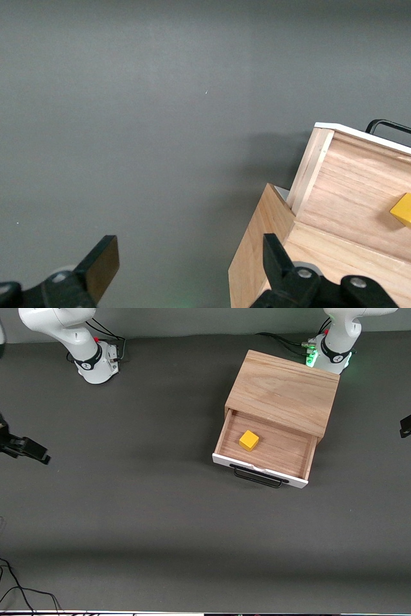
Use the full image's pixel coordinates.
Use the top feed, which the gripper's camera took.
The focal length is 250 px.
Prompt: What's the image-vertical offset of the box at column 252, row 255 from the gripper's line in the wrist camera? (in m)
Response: Around 0.171 m down, I think.

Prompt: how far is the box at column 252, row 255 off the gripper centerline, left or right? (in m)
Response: 0.103 m right, roughly.

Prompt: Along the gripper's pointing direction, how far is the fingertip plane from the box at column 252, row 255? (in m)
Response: Approx. 0.335 m.

